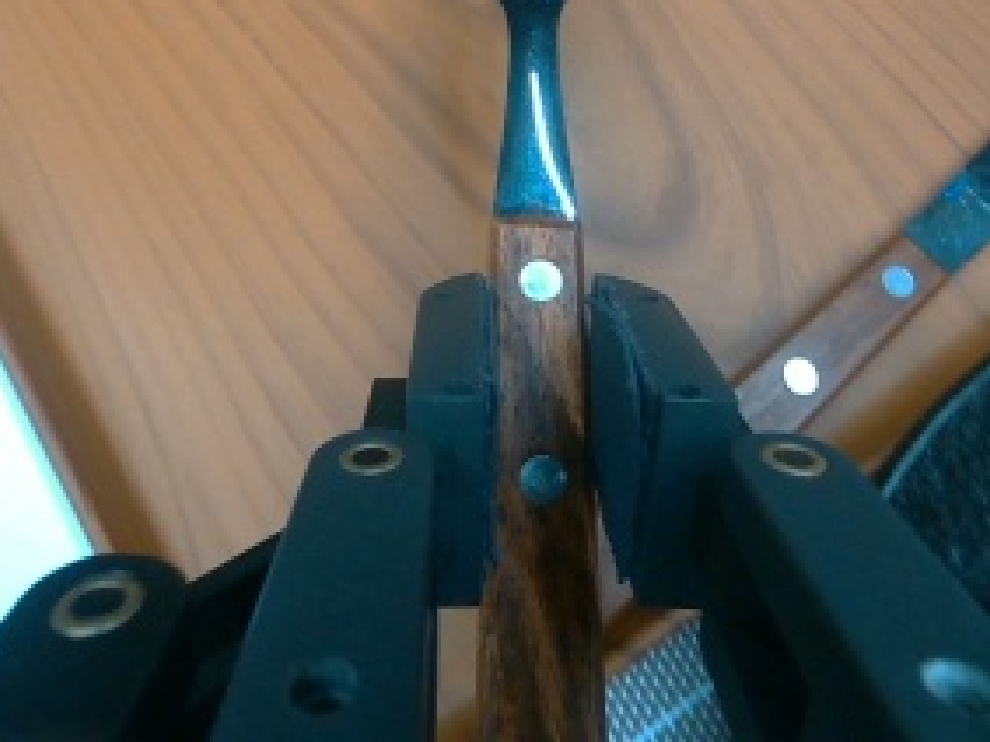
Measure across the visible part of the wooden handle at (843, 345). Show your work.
Actual size: about 1.2 cm
Edges: (813, 314), (862, 364)
Size in the image = sqrt((862 - 813)^2 + (364 - 314)^2) = 70 px
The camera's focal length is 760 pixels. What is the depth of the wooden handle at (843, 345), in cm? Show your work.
Depth = focal length * actual size / size in the image = 760 * 1.2 / 70 = 13.0 cm
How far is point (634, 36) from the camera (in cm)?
16.6
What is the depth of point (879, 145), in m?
0.157
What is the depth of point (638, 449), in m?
0.080
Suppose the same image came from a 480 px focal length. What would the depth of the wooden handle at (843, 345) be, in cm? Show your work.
Depth = focal length * actual size / size in the image = 480 * 1.2 / 70 = 8.2 cm
